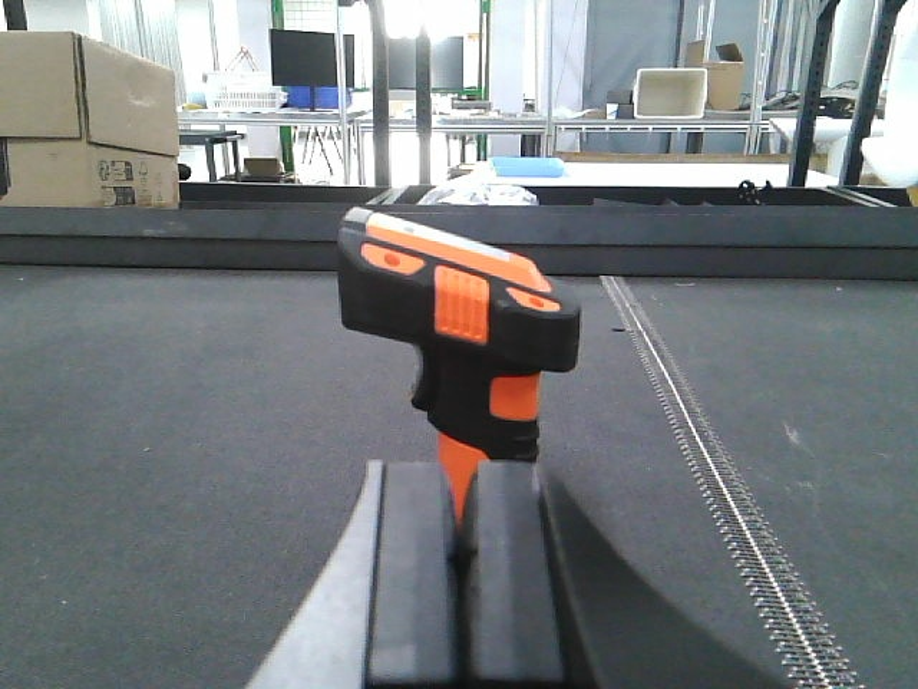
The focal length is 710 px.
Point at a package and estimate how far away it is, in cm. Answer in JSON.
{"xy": [88, 108], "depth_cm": 91.7}
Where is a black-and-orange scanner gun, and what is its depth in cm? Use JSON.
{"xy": [489, 322], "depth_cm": 26.4}
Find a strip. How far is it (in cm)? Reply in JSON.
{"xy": [814, 661], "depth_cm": 30.7}
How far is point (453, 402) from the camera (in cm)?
29.4
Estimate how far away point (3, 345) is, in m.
0.669
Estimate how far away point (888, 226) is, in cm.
84.9
